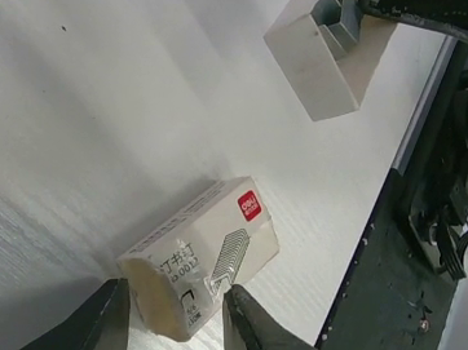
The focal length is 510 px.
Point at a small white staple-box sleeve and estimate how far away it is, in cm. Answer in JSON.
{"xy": [202, 256], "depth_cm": 15.0}
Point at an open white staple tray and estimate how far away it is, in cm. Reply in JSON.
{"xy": [317, 51], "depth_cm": 12.7}
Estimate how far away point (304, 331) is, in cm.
22.4
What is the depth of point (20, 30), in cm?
12.7
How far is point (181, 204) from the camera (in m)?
0.17
